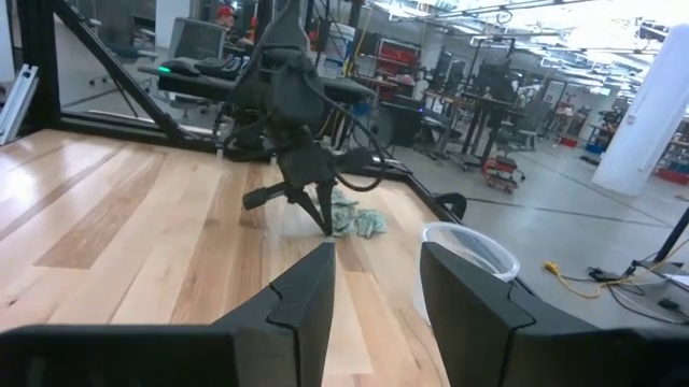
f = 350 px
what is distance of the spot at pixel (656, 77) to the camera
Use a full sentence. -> In camera coordinates, the spot at pixel (656, 77) has a depth of 3.90 meters.
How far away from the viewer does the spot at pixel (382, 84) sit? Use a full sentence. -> From the viewpoint of this photo, the spot at pixel (382, 84) is 4.28 meters away.
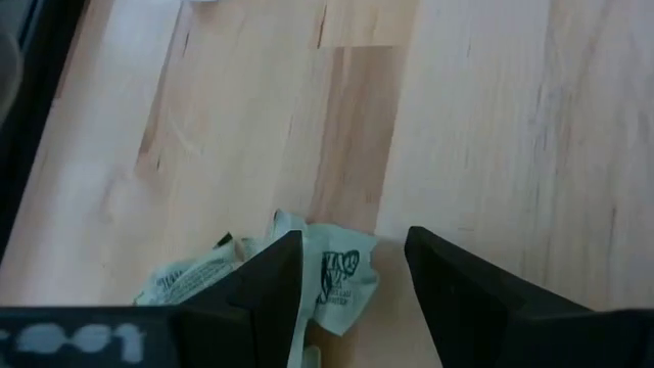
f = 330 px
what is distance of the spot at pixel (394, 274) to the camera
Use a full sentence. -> In camera coordinates, the spot at pixel (394, 274) has a depth of 0.09 meters.
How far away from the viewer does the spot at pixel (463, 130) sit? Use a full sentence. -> From the viewpoint of this photo, the spot at pixel (463, 130) is 0.09 meters away.
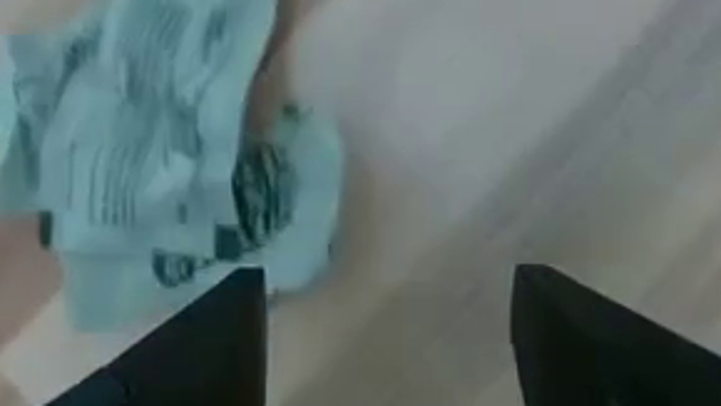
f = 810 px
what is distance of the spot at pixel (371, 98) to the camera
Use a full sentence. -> In camera coordinates, the spot at pixel (371, 98) has a depth of 0.14 meters.
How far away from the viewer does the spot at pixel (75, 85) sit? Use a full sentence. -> From the viewpoint of this photo, the spot at pixel (75, 85) is 0.14 meters away.
